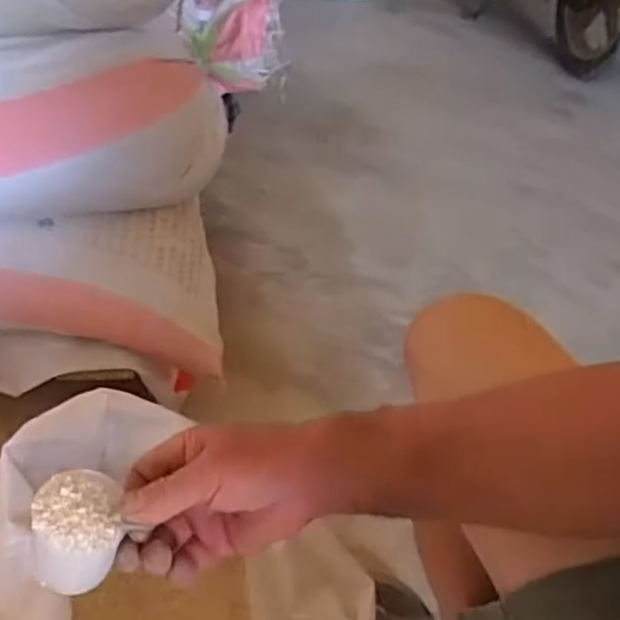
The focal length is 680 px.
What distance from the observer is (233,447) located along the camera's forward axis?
0.422 m

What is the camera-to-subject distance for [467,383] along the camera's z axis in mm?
585

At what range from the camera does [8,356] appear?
83.9 centimetres

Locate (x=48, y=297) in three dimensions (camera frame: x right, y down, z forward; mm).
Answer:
(-334, -15, 828)

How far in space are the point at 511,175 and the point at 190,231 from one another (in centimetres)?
104.2

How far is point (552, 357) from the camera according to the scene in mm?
585

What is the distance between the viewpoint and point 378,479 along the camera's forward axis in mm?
422

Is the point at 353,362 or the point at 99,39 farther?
the point at 353,362

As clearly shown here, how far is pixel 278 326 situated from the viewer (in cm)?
116.0

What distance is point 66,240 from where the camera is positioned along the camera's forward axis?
31.75 inches

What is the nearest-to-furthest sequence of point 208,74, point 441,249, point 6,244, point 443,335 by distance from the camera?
point 443,335 < point 6,244 < point 208,74 < point 441,249

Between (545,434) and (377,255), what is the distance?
971mm

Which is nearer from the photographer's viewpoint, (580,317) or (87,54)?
(87,54)

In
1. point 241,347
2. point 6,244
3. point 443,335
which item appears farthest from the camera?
point 241,347

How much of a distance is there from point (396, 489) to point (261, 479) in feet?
0.258

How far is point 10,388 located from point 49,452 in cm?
28.9

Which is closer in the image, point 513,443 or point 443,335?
point 513,443

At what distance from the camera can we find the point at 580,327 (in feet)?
4.725

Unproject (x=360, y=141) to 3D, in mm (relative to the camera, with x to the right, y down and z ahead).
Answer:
(121, -429, 1715)

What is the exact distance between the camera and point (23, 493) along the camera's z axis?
55.7 centimetres

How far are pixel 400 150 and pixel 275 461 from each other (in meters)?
1.457

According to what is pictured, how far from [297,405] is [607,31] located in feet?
6.086

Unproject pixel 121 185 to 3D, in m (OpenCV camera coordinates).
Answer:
(-0.230, -0.152, 0.791)
